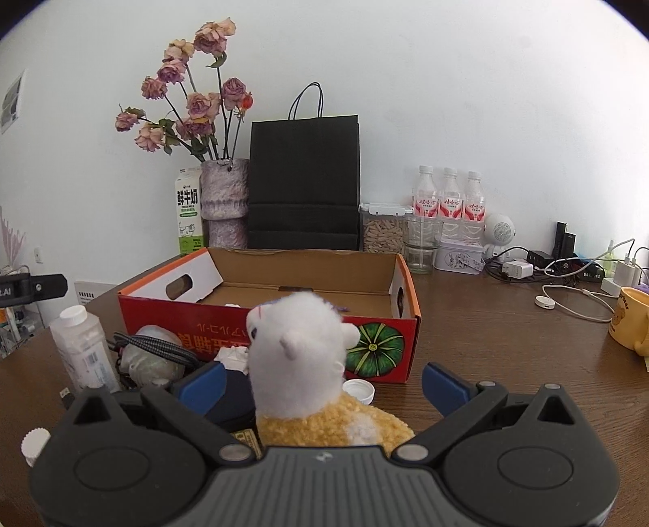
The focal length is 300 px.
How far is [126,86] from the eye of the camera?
69.2cm

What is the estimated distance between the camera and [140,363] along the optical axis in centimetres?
23.0

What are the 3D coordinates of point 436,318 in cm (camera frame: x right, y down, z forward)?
(15.9, 3.6, 40.9)

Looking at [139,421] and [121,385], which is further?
[121,385]

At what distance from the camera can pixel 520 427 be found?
0.186 feet

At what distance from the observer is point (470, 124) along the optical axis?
608 mm

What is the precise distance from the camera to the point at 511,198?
2.137 feet

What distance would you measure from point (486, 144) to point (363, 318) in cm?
65.9

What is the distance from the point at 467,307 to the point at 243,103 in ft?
1.822

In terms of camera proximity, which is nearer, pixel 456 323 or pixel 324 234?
pixel 456 323

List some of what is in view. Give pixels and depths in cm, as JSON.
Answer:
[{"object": "cardboard box", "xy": [226, 323], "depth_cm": 28.1}, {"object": "plush alpaca", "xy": [300, 353], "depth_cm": 11.5}]

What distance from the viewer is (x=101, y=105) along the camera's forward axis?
0.726m

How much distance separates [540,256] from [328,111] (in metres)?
0.654

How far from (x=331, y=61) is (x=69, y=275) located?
137.7 cm

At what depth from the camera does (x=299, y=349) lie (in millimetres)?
115

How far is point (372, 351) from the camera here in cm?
26.3

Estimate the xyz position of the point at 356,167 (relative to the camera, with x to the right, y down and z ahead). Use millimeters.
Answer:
(67, -265, 594)

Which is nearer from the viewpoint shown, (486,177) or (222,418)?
(222,418)
